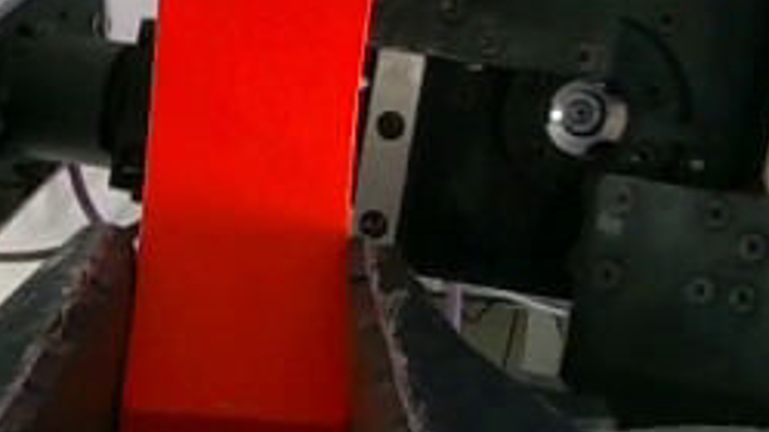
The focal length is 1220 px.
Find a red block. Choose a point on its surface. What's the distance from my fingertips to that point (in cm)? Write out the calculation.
Where the fingertips would meet: pixel (234, 258), depth ~ 14.9 cm
Red block: pixel (254, 158), depth ~ 14.6 cm
Ahead = object depth - fingertip depth = 14.6 - 14.9 = -0.3 cm
Right of the fingertips ~ 0.3 cm
Down from the fingertips ~ -1.2 cm
Total distance = sqrt(ahead**2 + right**2 + down**2) = sqrt((-0.3)**2 + 0.3**2 + (-1.2)**2) = 1.3 cm
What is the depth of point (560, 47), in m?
0.230
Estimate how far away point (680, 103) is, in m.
0.247
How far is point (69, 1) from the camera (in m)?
0.639
